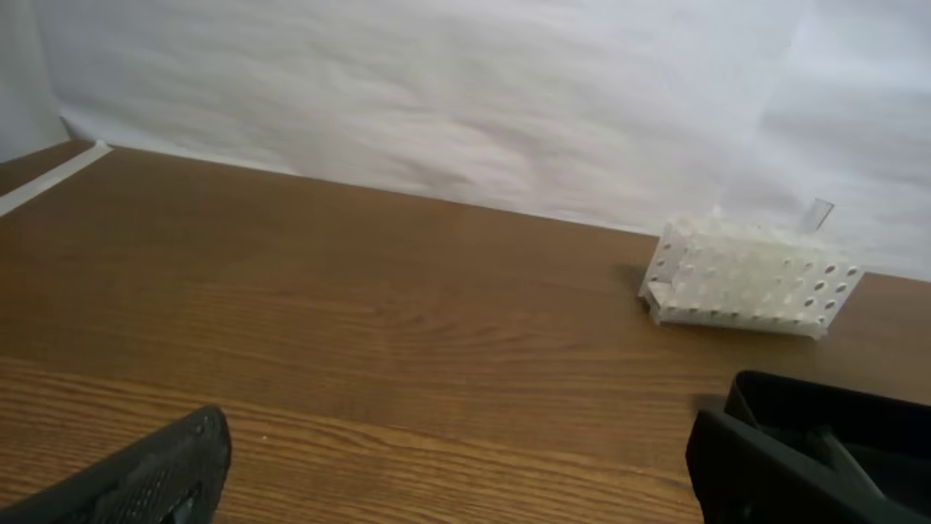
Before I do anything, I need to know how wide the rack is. 9.9 cm
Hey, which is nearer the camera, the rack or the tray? The tray
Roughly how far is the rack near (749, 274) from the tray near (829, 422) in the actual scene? 14.6 cm
